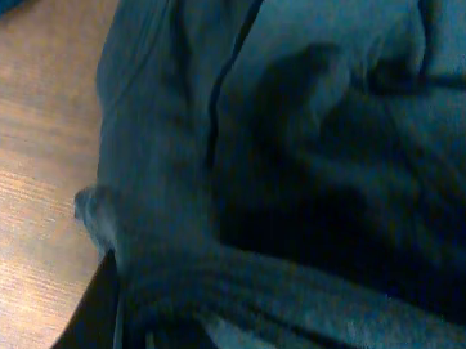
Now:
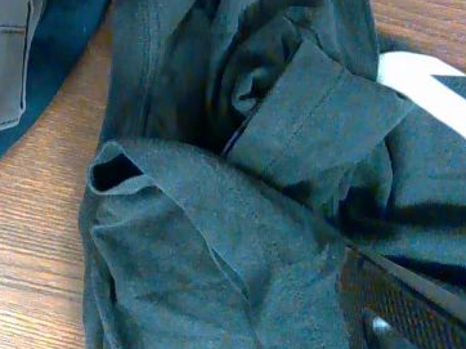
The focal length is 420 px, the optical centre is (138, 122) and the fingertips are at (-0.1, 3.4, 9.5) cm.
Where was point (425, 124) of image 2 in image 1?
out of view
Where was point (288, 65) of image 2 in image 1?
out of view
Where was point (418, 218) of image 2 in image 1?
[453, 82]
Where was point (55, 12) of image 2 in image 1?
out of view
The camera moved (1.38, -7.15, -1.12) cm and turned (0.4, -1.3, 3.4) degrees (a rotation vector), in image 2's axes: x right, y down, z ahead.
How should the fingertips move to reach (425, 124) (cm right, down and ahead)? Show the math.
In image 1: out of view, so can't triangulate
Depth by eye ≈ 20.6 cm
Right of the camera ≈ 14.3 cm
Down from the camera ≈ 0.1 cm
From the fingertips = (right, down, depth) - fingertips = (14.3, 0.1, 20.6) - (-0.1, 3.4, 9.5) = (14.4, -3.3, 11.1) cm
Between the fingers? no
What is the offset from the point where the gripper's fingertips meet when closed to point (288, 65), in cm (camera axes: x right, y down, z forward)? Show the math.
In image 1: out of view, so can't triangulate
Depth by eye ≈ 17.6 cm
Right of the camera = (x - centre x) · depth / focal length = (288 - 138) · 17.6 / 420 = 6.3 cm
Down from the camera = (y - centre y) · depth / focal length = (65 - 122) · 17.6 / 420 = -2.4 cm
From the fingertips = (right, down, depth) - fingertips = (6.3, -2.4, 17.6) - (-0.1, 3.4, 9.5) = (6.4, -5.8, 8.1) cm
Between the fingers? no
